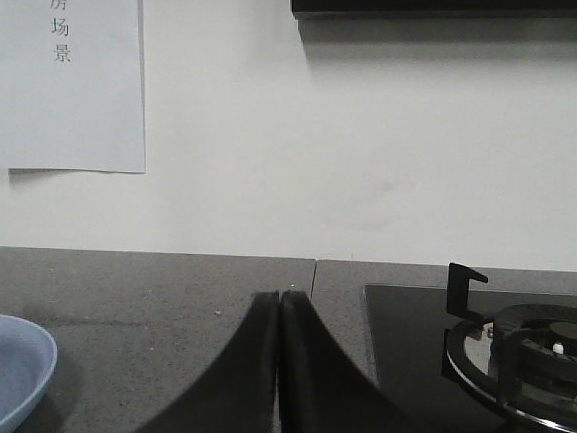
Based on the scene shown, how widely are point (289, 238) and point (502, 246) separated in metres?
0.281

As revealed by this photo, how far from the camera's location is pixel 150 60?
0.650 m

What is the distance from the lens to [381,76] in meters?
0.625

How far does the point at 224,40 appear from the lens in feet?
2.087

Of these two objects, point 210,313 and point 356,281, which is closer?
point 210,313

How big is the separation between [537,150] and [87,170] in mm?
594

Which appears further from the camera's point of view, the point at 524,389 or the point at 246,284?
the point at 246,284

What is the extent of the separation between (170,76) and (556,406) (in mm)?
554

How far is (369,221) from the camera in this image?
670mm

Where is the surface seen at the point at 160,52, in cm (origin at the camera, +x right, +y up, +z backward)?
(-16.7, 21.5, -64.6)

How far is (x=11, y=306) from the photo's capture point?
0.529 metres

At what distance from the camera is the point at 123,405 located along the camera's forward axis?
0.357 m

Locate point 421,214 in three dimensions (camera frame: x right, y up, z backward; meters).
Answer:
(0.177, 0.003, -0.661)

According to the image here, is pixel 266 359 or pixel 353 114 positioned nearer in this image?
pixel 266 359

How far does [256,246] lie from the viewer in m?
0.693

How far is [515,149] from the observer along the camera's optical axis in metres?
0.631

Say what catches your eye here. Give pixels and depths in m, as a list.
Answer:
- burner [532, 360]: 0.360 m
- plate [12, 381]: 0.366 m

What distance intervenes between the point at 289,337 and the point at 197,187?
0.604 meters
